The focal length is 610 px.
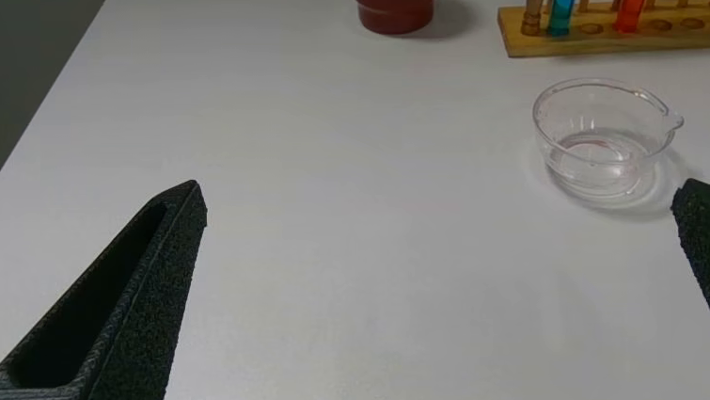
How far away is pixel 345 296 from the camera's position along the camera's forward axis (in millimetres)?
347

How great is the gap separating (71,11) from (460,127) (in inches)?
21.26

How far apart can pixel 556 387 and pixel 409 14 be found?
35.0 cm

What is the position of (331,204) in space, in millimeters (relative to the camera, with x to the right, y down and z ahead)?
(-14, 3, 401)

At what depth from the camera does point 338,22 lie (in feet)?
1.837

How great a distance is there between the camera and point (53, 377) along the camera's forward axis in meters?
0.078

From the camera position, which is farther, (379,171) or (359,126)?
(359,126)

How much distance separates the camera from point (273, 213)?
40.2 centimetres

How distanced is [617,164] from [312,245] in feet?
0.674

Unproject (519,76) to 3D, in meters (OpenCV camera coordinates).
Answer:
(0.132, -0.098, 0.480)

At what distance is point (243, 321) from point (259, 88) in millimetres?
225

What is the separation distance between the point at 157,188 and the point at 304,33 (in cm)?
20.8

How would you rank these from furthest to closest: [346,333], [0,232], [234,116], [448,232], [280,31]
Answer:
[280,31] > [234,116] > [0,232] > [448,232] > [346,333]

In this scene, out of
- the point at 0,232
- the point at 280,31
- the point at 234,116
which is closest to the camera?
the point at 0,232

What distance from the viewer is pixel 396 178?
0.412 meters

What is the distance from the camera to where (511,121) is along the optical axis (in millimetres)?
442

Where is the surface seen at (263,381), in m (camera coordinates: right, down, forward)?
(-0.047, 0.094, 0.315)

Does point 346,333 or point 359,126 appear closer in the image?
point 346,333

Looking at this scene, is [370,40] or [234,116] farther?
[370,40]

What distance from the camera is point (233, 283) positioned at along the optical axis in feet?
1.190

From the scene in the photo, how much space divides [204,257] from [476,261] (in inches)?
6.53

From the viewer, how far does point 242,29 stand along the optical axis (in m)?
0.568

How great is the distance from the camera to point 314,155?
438 mm
